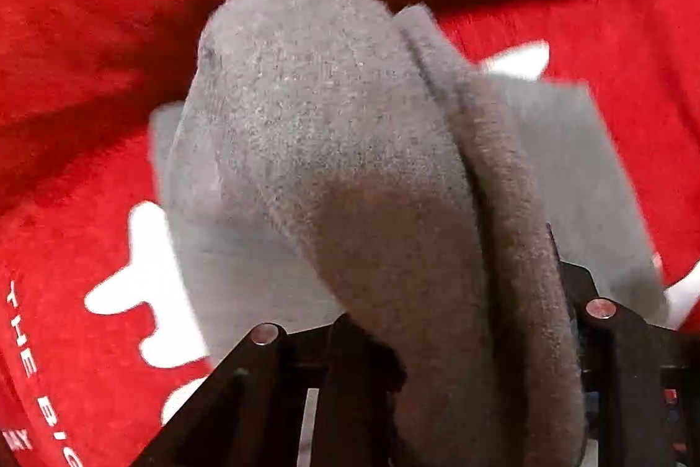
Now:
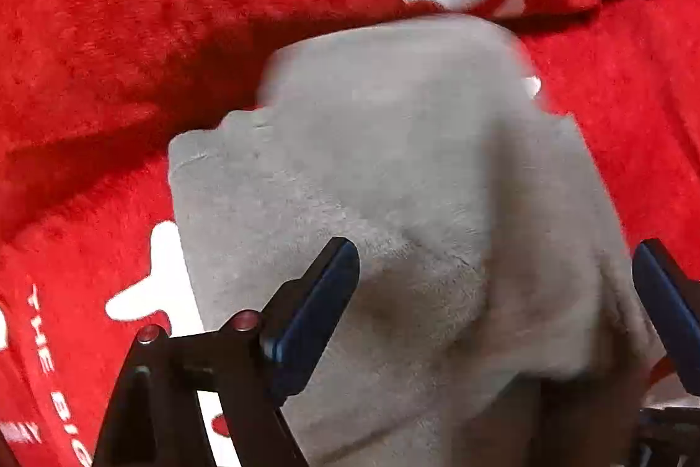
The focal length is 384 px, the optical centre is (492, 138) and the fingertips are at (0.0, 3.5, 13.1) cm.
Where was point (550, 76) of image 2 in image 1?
[558, 45]
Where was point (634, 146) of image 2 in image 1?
[638, 117]
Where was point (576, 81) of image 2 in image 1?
[583, 51]
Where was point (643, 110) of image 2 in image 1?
[645, 82]
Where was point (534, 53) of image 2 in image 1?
[542, 21]
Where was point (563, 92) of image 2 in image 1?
[571, 62]
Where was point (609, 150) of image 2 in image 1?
[616, 120]
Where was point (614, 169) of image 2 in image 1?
[622, 139]
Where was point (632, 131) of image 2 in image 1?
[635, 102]
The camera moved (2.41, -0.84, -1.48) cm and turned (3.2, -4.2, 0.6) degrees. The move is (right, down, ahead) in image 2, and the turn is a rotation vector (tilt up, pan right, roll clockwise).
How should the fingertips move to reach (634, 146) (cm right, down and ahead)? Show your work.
In image 1: (638, 117)
Lens distortion: small
Corrected for the turn = (638, 117) rotated by (-3.2, 4.2, -0.6) degrees = (671, 136)
Disparity in x = 671 − 634 = 37 px
Pixels from centre = 671 − 492 = 179 px
Depth = (focal length × move right − pixels from centre × move ahead) ÷ disparity = (384 × 2.41 − 179 × (-1.48)) ÷ 37 = (925.44 − (-264.92)) ÷ 37 = 1190.36 ÷ 37 = 32.2 cm
Right of the camera ≈ 12.6 cm
Down from the camera ≈ 0.7 cm
From the fingertips = (right, down, depth) − fingertips = (12.6, 0.7, 32.2) − (0.0, 3.5, 13.1) = (12.6, -2.8, 19.1) cm
Would the fingertips close on that exact spot? no
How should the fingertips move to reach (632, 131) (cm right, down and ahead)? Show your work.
In image 1: (635, 102)
Lens distortion: small
Corrected for the turn = (635, 102) rotated by (-3.2, 4.2, -0.6) degrees = (667, 121)
Disparity in x = 667 − 632 = 35 px
Pixels from centre = 667 − 492 = 175 px
Depth = (focal length × move right − pixels from centre × move ahead) ÷ disparity = (384 × 2.41 − 175 × (-1.48)) ÷ 35 = (925.44 − (-259)) ÷ 35 = 1184.44 ÷ 35 = 33.8 cm
Right of the camera ≈ 12.9 cm
Down from the camera ≈ -0.7 cm
From the fingertips = (right, down, depth) − fingertips = (12.9, -0.7, 33.8) − (0.0, 3.5, 13.1) = (12.9, -4.2, 20.7) cm
Would the fingertips close on that exact spot? no
